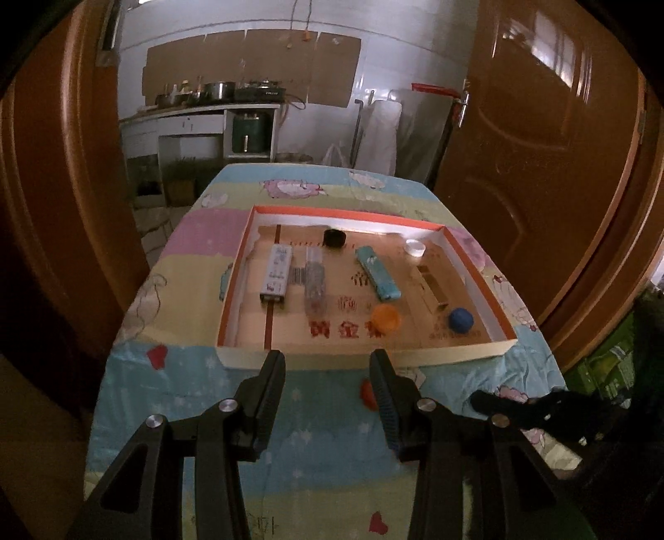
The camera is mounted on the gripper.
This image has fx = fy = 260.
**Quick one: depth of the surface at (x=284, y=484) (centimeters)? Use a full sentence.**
The surface at (x=284, y=484) lies at roughly 13.6 centimeters from the camera.

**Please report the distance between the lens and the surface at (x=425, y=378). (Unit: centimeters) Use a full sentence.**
The surface at (x=425, y=378) appears at a camera distance of 21.2 centimeters.

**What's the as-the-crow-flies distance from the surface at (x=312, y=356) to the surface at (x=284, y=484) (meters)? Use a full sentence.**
The vector from the surface at (x=312, y=356) to the surface at (x=284, y=484) has a length of 0.100 meters.

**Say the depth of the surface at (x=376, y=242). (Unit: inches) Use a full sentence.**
From the viewpoint of this photo, the surface at (x=376, y=242) is 14.0 inches away.

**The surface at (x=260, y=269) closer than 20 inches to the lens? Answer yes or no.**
Yes

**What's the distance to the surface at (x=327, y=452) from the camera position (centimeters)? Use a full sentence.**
From where the picture was taken, the surface at (x=327, y=452) is about 15.9 centimeters away.

